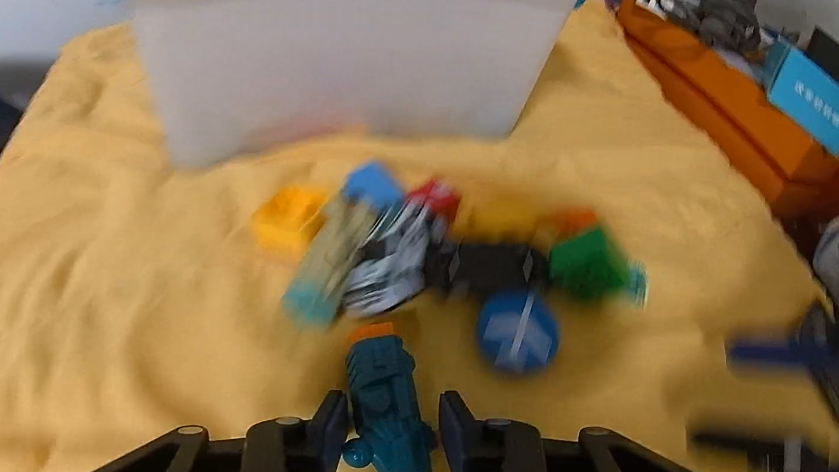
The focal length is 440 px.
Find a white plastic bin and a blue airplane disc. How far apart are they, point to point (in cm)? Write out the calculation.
White plastic bin: pixel (345, 44), depth ≈ 19.6 cm
Blue airplane disc: pixel (518, 334), depth ≈ 18.0 cm
Offset across the image ≈ 16.1 cm
Depth offset = 19.6 − 18.0 = 1.6 cm
Straight-line distance = √(offset across the image² + depth offset²) = √(16.1² + 1.6²) = 16.2 cm
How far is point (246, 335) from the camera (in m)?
0.174
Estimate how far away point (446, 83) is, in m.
0.237
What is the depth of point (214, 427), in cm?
15.0
